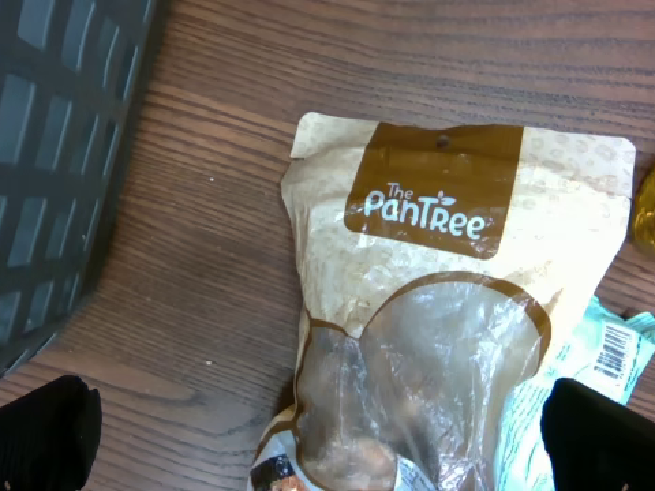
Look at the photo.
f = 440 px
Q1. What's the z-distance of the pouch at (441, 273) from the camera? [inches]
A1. It's 8.0 inches away.

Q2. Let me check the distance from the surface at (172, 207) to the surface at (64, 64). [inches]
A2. Close to 4.4 inches.

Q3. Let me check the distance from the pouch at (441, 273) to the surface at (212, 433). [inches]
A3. Straight line: 6.5 inches.

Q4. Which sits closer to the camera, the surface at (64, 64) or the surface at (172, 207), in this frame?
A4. I'd say the surface at (64, 64).

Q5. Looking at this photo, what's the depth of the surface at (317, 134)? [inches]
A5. About 9.6 inches from the camera.

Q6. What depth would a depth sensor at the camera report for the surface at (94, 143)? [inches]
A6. Looks like 7.2 inches.

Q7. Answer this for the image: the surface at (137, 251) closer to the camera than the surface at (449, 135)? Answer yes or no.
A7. no

